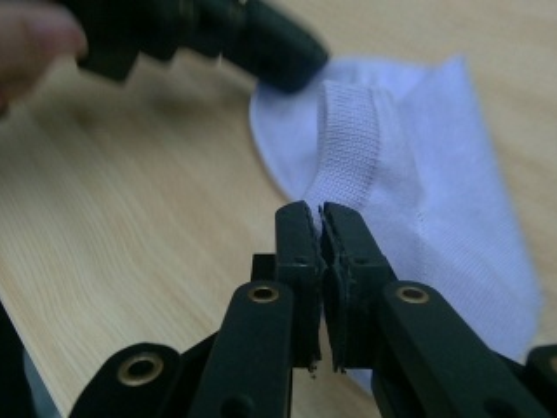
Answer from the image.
Say the depth of the spot at pixel <491, 23>.
17 centimetres
How do the spot at pixel <523, 324> and the spot at pixel <2, 272> compare, which is closer to the camera?
the spot at pixel <523, 324>
the spot at pixel <361, 303> further than 10 centimetres from cam
Reply YES or NO.
NO
Estimate how far the spot at pixel <523, 324> lies from the spot at pixel <77, 291> in the physical scene.
15 centimetres
What distance separates the spot at pixel <338, 70> from the camera?
17 centimetres
What's the camera's distance to the spot at pixel <77, 291>?
14 centimetres
